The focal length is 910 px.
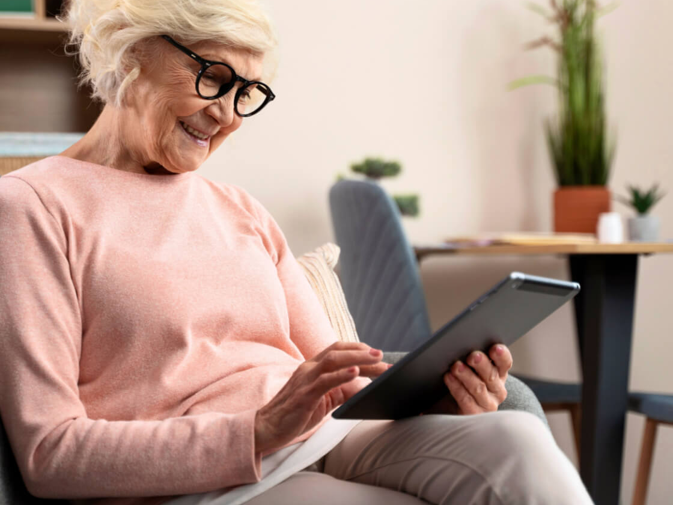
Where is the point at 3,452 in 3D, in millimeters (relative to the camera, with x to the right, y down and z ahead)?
(-368, 221, 993)

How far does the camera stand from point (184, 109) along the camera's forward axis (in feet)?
4.02

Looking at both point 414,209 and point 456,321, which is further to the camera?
point 414,209

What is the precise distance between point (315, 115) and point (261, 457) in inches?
69.8

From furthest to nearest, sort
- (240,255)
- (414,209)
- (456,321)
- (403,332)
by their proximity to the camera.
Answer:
1. (414,209)
2. (403,332)
3. (240,255)
4. (456,321)

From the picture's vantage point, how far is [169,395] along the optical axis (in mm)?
1073

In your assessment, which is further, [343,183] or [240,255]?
[343,183]

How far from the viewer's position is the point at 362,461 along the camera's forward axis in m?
1.14

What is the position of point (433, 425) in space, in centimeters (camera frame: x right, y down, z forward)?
(11, 20, 108)

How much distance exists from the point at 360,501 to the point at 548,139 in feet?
6.35

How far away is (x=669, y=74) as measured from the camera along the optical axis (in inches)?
115

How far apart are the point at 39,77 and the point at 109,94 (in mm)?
1258

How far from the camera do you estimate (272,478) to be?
40.2 inches

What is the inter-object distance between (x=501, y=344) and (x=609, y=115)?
1.97m

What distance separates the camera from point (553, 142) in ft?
9.02

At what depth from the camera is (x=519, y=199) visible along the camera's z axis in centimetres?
281

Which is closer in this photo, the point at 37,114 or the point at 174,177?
the point at 174,177

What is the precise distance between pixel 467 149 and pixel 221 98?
1.63 metres

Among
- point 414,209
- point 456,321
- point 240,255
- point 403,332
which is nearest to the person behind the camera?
point 456,321

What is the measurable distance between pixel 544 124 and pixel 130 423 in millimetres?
2112

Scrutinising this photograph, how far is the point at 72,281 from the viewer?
1.06 metres

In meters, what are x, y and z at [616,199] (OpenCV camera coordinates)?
(0.86, -0.16, 2.84)

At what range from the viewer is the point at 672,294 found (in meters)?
2.91
